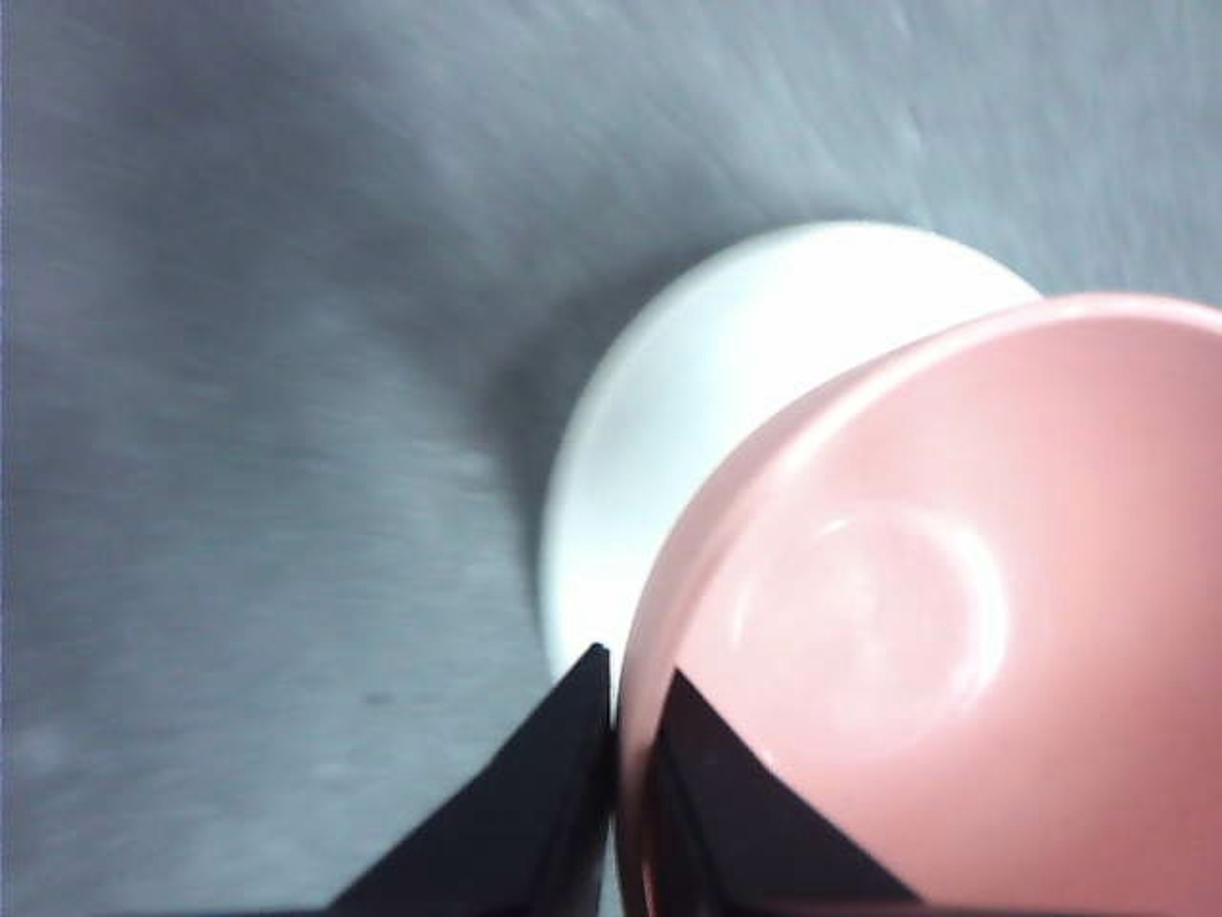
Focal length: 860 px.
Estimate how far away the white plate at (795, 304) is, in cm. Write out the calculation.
Actual size ~ 15.8 cm
Edges: (541, 575), (918, 232)
Size in the image = sqrt((918 - 541)**2 + (575 - 232)**2) = 510 px
Distance from the camera = focal length * actual size / size in the image = 860 * 15.8 / 510 = 26.6 cm
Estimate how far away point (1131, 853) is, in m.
0.15
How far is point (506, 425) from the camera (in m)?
0.26
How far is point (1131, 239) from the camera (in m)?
0.32
